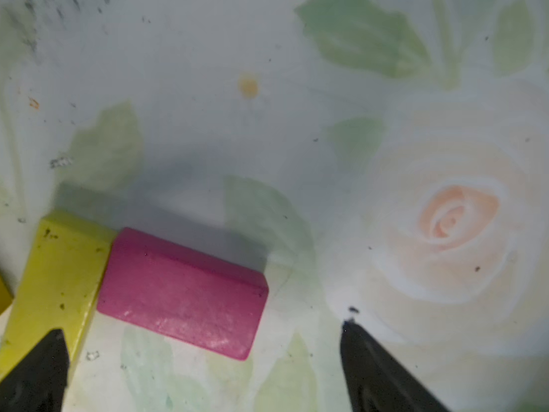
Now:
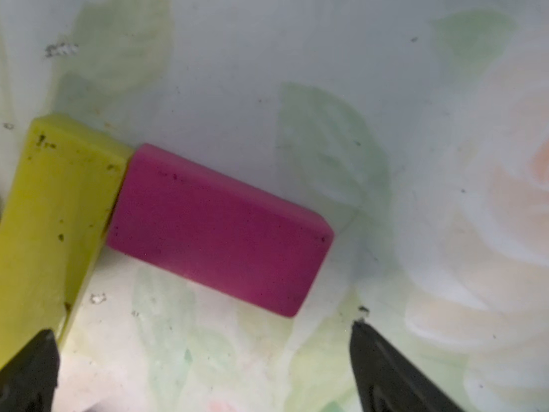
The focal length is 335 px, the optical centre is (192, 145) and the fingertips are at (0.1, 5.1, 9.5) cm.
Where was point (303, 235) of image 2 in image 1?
[248, 290]
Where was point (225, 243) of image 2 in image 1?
[188, 301]
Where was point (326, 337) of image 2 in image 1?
[280, 376]
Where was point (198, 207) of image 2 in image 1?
[165, 275]
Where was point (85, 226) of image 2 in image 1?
[80, 296]
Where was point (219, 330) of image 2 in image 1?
[193, 377]
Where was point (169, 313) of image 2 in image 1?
[151, 365]
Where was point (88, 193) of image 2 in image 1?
[82, 270]
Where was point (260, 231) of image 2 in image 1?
[213, 290]
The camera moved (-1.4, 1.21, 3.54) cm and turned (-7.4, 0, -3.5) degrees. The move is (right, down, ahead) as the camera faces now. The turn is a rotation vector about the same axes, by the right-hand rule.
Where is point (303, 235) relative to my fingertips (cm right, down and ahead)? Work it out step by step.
Same point in image 1: (248, 290)
Lens distortion: small
Corrected for the turn = (248, 290) rotated by (7.4, 0, 3.5) degrees = (238, 244)
Shift in x = 238 − 303 = -65 px
Pixels from centre = 238 − 192 = 46 px
Depth = (focal length × move right − pixels from centre × move ahead) / shift = (335 × (-1.4) − 46 × 3.54) / (-65) = (-469 − 162.84) / (-65) = -631.84 / (-65) = 9.7 cm
Right of the camera ≈ 3.2 cm
Down from the camera ≈ 2.4 cm
From the fingertips = (right, down, depth) − fingertips = (3.2, 2.4, 9.7) − (0.1, 5.1, 9.5) = (3.1, -2.7, 0.2) cm
If I closed now, would that point be between the fingertips? no
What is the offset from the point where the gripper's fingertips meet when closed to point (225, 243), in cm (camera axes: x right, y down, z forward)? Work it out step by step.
Same point in image 1: (188, 301)
Lens distortion: small
Corrected for the turn = (188, 301) rotated by (7.4, 0, 3.5) degrees = (180, 251)
Shift in x = 180 − 225 = -45 px
Pixels from centre = 180 − 192 = -12 px
Depth = (focal length × move right − pixels from centre × move ahead) / shift = (335 × (-1.4) − (-12) × 3.54) / (-45) = (-469 − (-42.48)) / (-45) = -426.52 / (-45) = 9.5 cm
Right of the camera ≈ 0.9 cm
Down from the camera ≈ 2.6 cm
From the fingertips = (right, down, depth) − fingertips = (0.9, 2.6, 9.5) − (0.1, 5.1, 9.5) = (0.8, -2.5, 0.0) cm
If I closed now, would that point be between the fingertips? no
